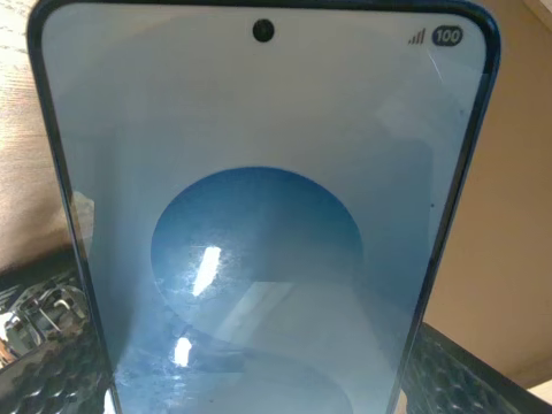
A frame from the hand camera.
Which is the more faraway one, the surface at <150, 250> or the surface at <33, 96>?
A. the surface at <150, 250> B. the surface at <33, 96>
B.
Which is the more faraway one, the surface at <244, 320> or the surface at <408, 108>?
A. the surface at <408, 108> B. the surface at <244, 320>
B.
Which is the more faraway one, the surface at <63, 73> or the surface at <496, 248>?
A. the surface at <63, 73> B. the surface at <496, 248>
B.
Estimate the distance from the camera to the surface at <185, 243>.
A. 7.4 cm B. 15.9 cm C. 10.9 cm
A.
The surface at <244, 320> and the surface at <408, 108>: distance?
A. 2.9 cm B. 5.5 cm
B.
